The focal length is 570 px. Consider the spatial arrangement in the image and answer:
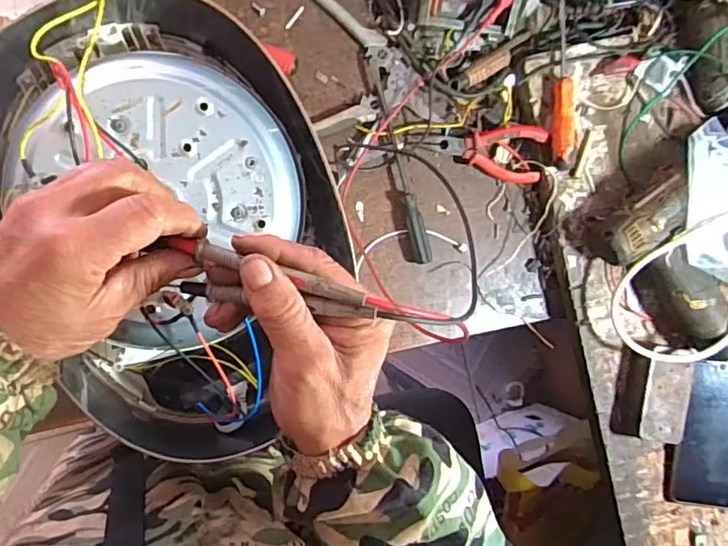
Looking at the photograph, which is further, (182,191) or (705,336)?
(705,336)

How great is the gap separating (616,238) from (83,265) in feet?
1.73

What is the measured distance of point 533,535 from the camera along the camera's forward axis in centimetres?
120.3

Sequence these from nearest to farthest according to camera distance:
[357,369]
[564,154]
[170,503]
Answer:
[357,369], [170,503], [564,154]

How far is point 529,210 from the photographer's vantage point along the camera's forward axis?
2.196 ft

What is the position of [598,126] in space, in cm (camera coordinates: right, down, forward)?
(24.7, -15.6, 65.9)

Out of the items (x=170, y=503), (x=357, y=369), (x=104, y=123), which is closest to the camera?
(x=357, y=369)

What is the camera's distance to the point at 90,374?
0.48m

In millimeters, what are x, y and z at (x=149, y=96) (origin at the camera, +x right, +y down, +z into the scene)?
(-150, -121, 381)

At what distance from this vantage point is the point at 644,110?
0.67 m

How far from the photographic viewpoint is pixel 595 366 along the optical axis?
0.66 m

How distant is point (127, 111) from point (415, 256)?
342 millimetres

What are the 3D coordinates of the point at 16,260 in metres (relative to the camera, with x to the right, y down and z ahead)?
(-0.160, -0.005, 0.242)

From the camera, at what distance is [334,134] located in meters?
0.60

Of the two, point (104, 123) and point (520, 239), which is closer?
point (104, 123)

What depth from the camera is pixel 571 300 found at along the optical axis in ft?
2.17

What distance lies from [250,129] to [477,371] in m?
1.22

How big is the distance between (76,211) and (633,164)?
0.60 metres

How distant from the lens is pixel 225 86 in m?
0.41

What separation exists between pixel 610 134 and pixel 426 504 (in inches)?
19.95

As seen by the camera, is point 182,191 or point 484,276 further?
point 484,276

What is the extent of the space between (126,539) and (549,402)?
1.31 metres

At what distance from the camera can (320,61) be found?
0.61 m
